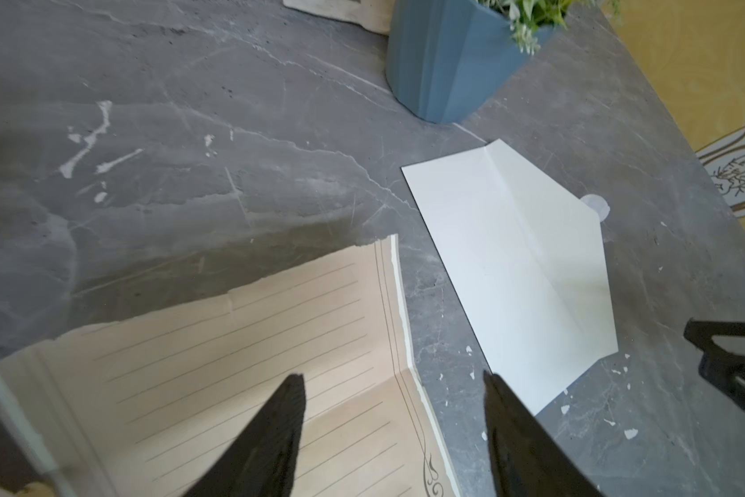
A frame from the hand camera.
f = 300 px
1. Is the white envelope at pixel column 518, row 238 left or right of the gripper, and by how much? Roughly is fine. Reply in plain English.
My estimate is 128 mm to the right.
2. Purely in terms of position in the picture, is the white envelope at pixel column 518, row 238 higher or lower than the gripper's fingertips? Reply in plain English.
The white envelope at pixel column 518, row 238 is higher in the picture.
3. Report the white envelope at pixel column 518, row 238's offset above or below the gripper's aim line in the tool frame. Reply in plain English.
You'd move 59 mm down.
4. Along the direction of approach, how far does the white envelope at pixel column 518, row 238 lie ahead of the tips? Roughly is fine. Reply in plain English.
193 mm ahead.
